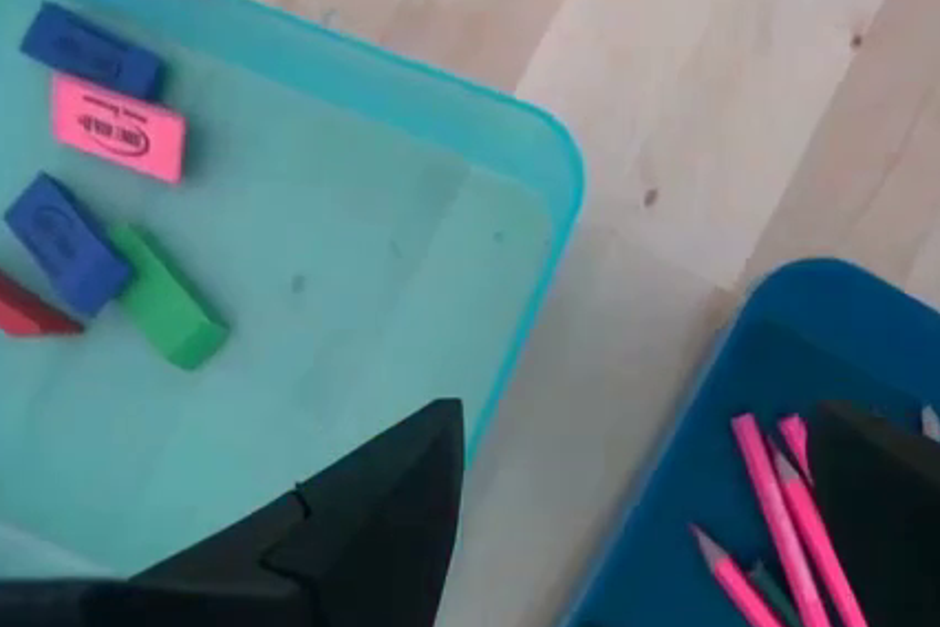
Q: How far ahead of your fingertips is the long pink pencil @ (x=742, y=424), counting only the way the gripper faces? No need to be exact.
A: 4 inches
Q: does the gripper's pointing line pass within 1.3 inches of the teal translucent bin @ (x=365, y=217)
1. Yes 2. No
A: 2
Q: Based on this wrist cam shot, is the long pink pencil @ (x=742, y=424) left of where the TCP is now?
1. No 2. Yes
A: 1
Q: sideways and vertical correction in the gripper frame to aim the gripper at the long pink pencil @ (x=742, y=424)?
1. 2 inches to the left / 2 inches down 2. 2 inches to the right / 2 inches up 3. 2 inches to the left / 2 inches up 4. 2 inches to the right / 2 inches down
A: 4
